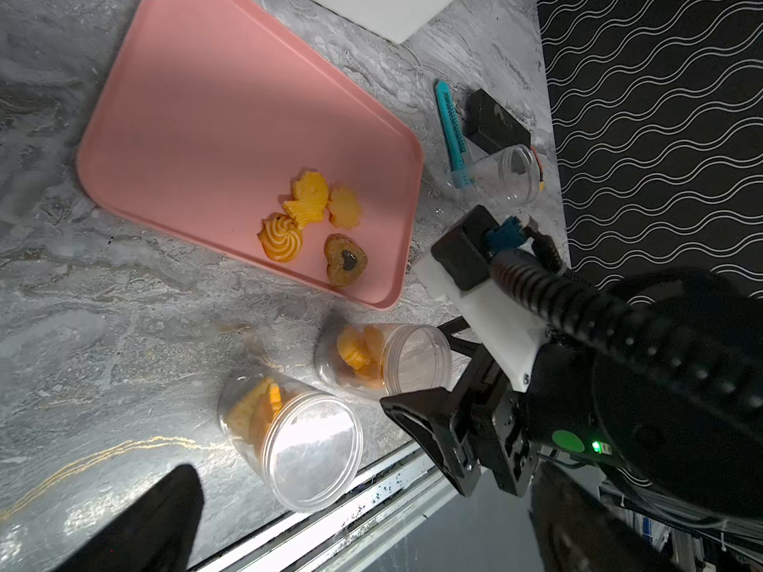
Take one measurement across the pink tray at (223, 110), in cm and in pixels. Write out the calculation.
True size ≈ 31.2 cm
Opposite edges: (107, 80), (417, 193)
Size in pixels = √((417 − 107)² + (193 − 80)²) = 330 px
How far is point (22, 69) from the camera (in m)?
0.226
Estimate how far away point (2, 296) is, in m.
0.214
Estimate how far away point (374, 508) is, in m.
0.370
